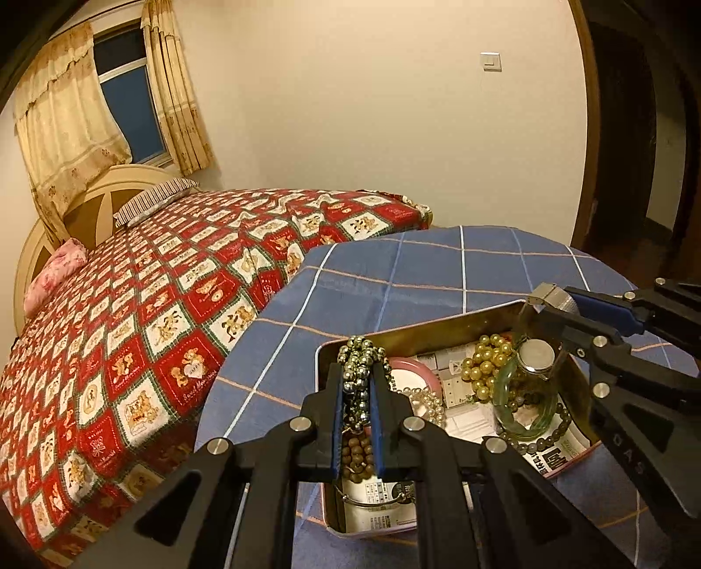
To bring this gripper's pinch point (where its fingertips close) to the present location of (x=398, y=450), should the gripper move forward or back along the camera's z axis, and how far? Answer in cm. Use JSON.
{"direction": "back", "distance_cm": 6.2}

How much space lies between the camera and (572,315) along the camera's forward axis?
10.3 centimetres

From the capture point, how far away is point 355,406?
107 mm

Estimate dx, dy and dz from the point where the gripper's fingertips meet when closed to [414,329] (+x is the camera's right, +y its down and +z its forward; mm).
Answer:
(52, -11, 91)

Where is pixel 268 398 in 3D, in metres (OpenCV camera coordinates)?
(-0.079, 0.091, 0.230)

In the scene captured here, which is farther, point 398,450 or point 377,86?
point 377,86

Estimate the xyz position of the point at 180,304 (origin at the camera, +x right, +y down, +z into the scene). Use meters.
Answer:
(-0.279, 0.005, 0.372)

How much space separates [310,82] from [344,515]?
6.528 ft

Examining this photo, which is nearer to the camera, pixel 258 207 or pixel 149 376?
pixel 149 376

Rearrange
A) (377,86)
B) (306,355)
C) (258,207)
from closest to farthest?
(306,355) < (258,207) < (377,86)

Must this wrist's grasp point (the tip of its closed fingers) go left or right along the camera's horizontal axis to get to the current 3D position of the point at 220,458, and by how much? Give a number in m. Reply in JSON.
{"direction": "left", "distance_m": 0.035}

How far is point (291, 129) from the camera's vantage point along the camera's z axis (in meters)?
1.679

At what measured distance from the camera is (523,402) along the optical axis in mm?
184

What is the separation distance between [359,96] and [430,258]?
1428 millimetres

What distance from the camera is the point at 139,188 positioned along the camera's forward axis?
137.4 cm

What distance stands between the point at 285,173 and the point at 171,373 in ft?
6.976

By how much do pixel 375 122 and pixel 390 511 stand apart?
1.654 metres

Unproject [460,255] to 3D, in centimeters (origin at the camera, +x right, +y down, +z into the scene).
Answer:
(15.3, -6.5, 35.9)

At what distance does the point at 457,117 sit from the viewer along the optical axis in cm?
101.2

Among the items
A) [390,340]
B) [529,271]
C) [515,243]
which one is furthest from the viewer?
[515,243]

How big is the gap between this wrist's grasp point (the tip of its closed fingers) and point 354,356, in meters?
0.014

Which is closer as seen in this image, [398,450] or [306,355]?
[398,450]

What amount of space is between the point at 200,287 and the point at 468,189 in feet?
4.365

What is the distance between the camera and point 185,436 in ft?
0.883

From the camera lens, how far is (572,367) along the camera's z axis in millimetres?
155

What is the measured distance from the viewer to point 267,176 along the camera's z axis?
7.221 ft

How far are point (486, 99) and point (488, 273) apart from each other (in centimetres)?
112.7
